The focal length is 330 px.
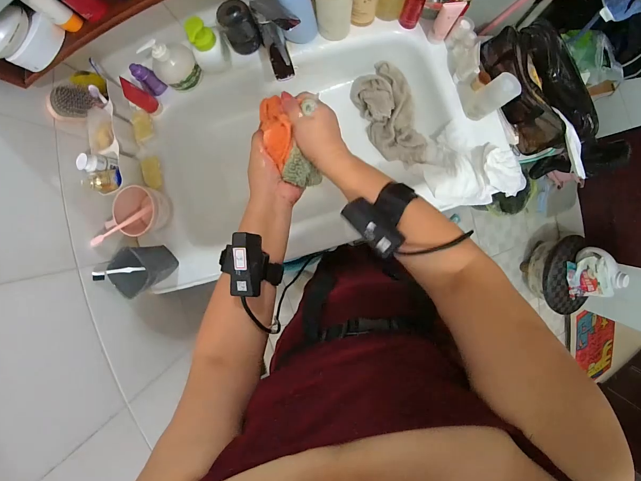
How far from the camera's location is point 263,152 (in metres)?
0.412

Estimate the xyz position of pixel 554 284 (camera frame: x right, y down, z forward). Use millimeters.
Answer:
(930, 190, 1039)

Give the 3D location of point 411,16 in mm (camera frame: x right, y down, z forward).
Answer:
(199, -444, 532)

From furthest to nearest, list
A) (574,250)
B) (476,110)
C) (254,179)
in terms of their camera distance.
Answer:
1. (574,250)
2. (476,110)
3. (254,179)

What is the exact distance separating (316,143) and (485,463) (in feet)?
1.232

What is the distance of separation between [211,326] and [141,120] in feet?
1.526

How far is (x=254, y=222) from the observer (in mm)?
399

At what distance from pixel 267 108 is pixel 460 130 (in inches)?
15.64

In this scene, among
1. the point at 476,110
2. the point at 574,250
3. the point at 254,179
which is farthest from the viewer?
the point at 574,250

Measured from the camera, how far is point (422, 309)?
0.391 meters

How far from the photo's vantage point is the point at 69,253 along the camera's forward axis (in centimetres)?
40.9

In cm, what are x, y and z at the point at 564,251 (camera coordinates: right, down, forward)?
(96.0, 6.3, 101.9)

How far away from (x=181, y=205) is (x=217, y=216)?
0.268 ft

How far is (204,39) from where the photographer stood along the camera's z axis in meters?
0.479

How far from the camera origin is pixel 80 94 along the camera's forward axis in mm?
423

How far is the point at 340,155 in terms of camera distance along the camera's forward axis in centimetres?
39.6

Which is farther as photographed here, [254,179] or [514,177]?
[514,177]

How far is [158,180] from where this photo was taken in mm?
579

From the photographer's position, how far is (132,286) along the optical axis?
0.518 meters

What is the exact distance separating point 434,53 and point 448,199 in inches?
12.15

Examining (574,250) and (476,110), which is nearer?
(476,110)

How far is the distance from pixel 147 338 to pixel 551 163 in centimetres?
135.7
